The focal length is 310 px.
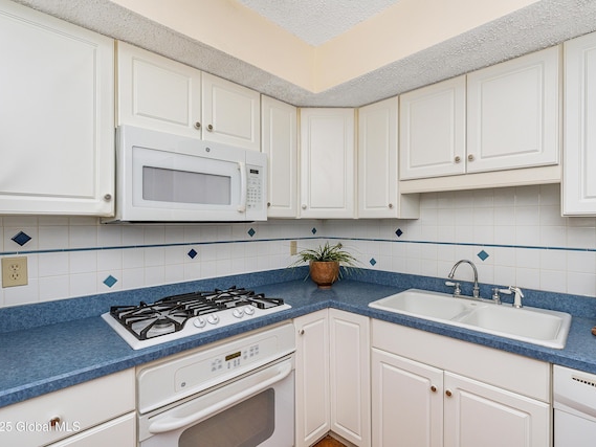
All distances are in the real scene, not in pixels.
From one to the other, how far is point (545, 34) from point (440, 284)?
1335 millimetres

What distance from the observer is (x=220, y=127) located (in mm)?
1637

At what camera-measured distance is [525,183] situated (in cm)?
139

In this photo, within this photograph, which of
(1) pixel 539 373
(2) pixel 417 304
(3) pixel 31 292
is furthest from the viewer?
(2) pixel 417 304

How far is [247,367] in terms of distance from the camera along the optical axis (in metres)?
1.38

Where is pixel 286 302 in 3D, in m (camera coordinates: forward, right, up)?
(1.73, -0.06, -0.43)

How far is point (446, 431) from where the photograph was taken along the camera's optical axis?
4.36ft

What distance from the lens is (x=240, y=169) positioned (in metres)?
1.66

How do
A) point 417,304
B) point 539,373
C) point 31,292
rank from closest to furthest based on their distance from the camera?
point 539,373
point 31,292
point 417,304

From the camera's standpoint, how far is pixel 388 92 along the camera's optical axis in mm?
1828

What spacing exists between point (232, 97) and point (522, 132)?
1421 mm

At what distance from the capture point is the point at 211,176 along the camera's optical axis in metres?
1.57

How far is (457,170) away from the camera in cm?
159

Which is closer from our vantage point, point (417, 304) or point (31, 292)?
point (31, 292)

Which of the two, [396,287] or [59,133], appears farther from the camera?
[396,287]

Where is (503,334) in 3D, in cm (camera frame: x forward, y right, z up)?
(120, 81, -44)

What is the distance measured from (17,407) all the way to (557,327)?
77.4 inches

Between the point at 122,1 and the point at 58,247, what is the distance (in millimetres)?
1044

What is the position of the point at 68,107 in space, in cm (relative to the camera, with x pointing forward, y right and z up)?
(122, -87, 44)

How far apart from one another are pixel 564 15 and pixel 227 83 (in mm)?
1459

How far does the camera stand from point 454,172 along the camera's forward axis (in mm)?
1604

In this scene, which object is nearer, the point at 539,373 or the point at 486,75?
the point at 539,373

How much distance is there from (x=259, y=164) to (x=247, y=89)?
0.43 m
